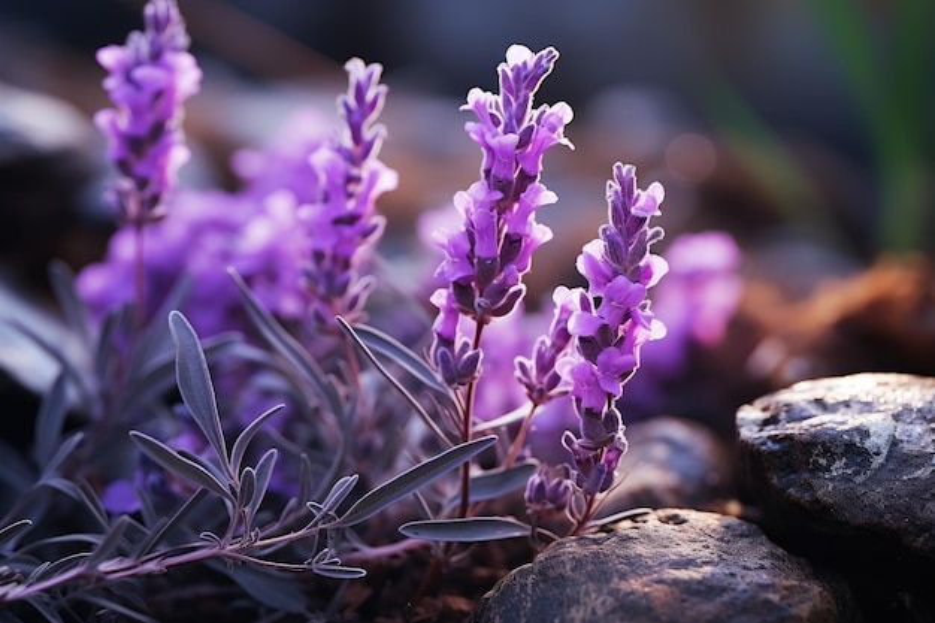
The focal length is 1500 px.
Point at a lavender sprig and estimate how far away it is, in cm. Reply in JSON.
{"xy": [607, 336], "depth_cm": 21.8}
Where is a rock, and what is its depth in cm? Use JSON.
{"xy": [672, 466], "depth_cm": 28.7}
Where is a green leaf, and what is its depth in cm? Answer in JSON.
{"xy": [197, 386], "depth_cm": 22.7}
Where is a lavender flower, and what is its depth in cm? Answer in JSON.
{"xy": [496, 206], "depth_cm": 22.2}
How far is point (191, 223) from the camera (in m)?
0.335
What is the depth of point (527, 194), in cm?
22.1
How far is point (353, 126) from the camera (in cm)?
24.4
